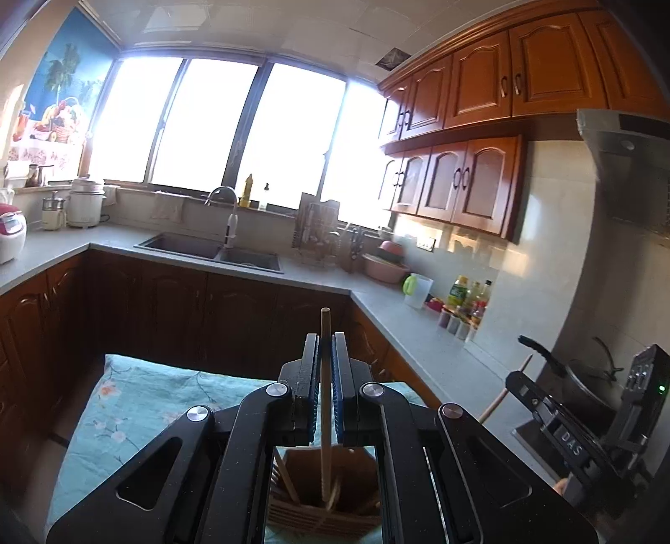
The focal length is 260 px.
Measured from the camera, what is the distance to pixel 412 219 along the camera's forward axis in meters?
1.817

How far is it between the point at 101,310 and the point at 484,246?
2.063m

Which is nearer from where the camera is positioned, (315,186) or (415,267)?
(415,267)

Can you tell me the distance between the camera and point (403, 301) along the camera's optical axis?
1340 mm

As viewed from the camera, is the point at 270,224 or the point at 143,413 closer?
the point at 143,413

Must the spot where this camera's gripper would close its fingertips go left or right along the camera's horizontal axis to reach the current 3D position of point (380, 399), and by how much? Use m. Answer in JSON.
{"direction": "right", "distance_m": 0.019}

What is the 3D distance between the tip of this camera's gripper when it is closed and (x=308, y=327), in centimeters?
121.2

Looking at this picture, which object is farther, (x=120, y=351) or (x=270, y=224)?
(x=270, y=224)

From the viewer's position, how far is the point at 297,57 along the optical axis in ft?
4.755

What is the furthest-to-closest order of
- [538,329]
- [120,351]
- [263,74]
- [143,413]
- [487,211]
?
1. [263,74]
2. [120,351]
3. [487,211]
4. [538,329]
5. [143,413]

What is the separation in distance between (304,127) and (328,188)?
1.669ft

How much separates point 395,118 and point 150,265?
65.76 inches

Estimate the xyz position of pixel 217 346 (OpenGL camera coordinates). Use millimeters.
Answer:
(-547, -375, -1235)

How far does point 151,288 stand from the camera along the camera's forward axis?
106.5 cm

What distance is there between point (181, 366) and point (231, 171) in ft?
4.341

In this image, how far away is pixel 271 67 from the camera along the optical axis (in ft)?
4.836

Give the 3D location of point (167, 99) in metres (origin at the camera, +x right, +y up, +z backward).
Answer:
(-1.166, 1.315, -1.345)

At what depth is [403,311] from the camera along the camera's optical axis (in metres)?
1.191

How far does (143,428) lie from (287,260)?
1304 millimetres

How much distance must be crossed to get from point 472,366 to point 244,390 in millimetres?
745

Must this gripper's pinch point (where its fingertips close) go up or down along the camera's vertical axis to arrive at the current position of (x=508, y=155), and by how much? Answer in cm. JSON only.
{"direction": "up", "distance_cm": 49.8}

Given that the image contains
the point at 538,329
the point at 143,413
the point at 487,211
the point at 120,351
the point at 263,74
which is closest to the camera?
the point at 143,413

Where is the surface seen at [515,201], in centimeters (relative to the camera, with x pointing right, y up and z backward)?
(70.2, 26.5, -72.1)

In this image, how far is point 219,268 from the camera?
112.5cm

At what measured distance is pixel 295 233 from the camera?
5.064ft

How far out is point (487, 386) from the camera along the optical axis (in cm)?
63.9

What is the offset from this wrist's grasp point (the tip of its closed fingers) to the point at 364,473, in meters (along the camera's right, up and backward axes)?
(0.053, -0.211, -0.116)
